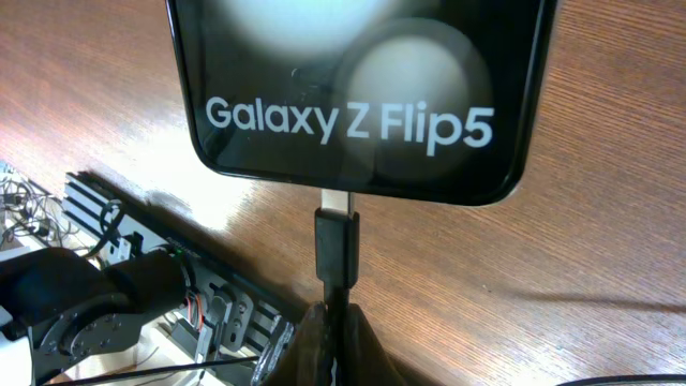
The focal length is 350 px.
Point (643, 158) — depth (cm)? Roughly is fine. Approx. 22 cm.
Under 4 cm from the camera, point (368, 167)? No.
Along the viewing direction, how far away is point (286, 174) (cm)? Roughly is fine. Approx. 7 cm.
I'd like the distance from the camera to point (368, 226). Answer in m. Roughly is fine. Approx. 0.30 m.
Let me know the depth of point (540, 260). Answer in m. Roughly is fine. Approx. 0.25 m.
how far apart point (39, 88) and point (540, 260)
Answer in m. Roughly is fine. Approx. 0.60 m.
